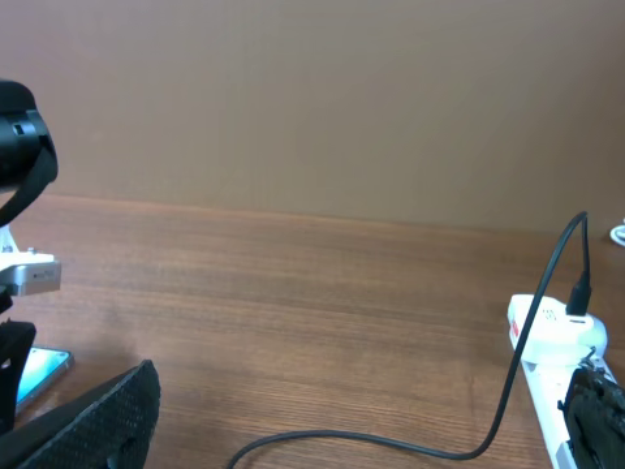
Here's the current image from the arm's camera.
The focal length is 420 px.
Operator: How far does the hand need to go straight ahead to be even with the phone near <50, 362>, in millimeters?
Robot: The phone near <50, 362> lies ahead of the gripper tips, along the gripper axis, by 187 mm.
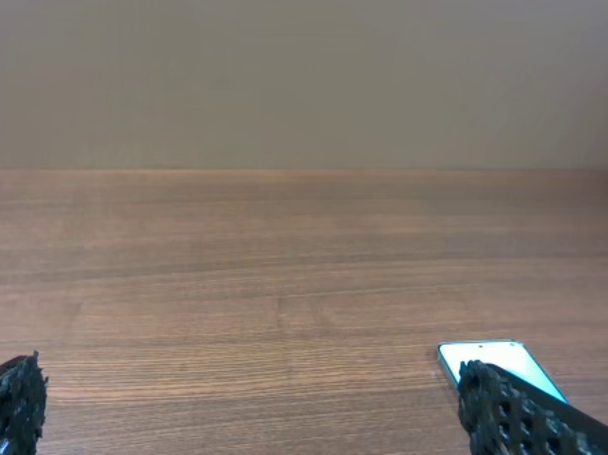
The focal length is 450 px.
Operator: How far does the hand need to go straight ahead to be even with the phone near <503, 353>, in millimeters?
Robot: The phone near <503, 353> lies ahead of the gripper tips, along the gripper axis, by 186 mm.
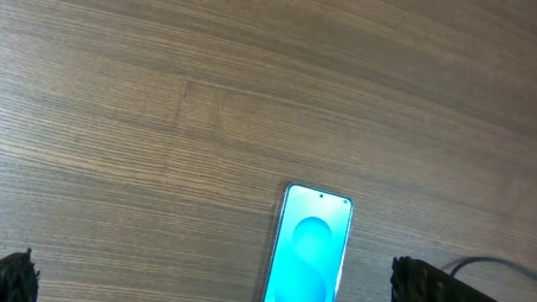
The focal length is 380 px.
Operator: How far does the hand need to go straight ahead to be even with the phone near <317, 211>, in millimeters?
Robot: The phone near <317, 211> lies ahead of the gripper tips, along the gripper axis, by 223 mm.
